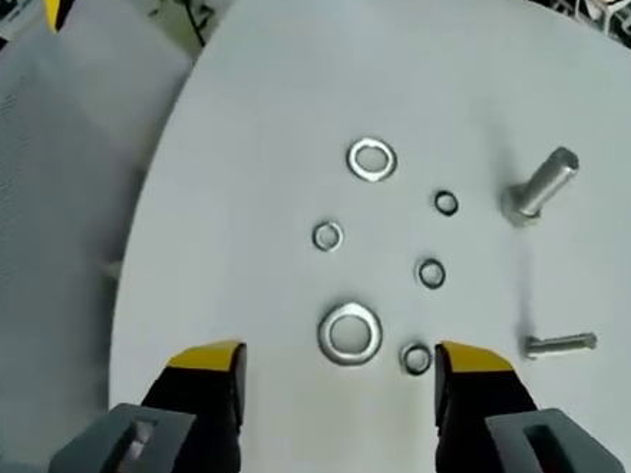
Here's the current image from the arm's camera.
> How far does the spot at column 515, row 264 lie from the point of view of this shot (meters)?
Close to 0.172 m.
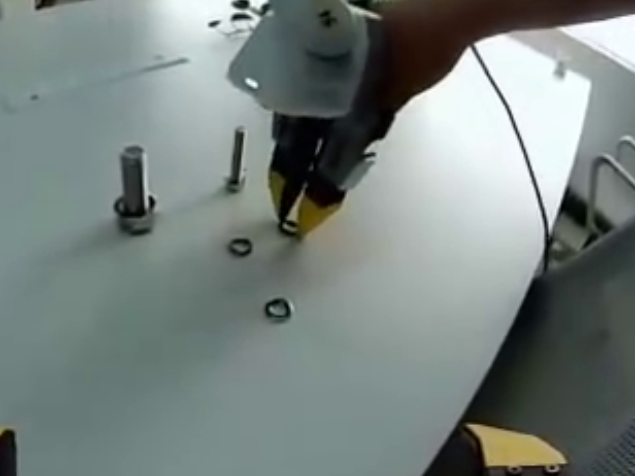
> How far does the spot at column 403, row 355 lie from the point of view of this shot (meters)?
Close to 0.289 m.
